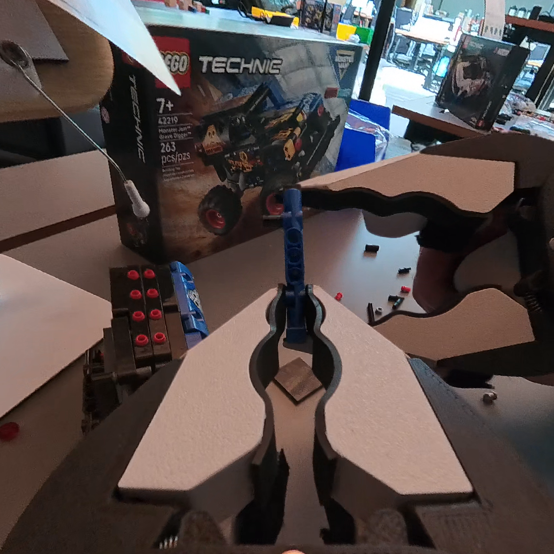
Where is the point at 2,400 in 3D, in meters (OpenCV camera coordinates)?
(-0.173, 0.081, 0.227)

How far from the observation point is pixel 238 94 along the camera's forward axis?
33.3 cm

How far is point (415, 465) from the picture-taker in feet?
0.203

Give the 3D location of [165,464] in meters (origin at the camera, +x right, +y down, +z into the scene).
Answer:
(-0.021, 0.037, 0.065)

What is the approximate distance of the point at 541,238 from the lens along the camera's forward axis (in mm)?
146

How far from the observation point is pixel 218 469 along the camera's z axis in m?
0.063

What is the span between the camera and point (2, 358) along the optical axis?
0.829ft

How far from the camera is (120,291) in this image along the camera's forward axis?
0.611 ft

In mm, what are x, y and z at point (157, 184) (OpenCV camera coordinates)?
(-97, -71, 316)

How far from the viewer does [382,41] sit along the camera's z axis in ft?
4.482

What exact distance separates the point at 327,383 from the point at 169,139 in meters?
0.264

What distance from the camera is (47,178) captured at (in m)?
0.491

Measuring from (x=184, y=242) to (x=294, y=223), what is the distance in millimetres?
234

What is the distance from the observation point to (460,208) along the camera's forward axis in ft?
0.502
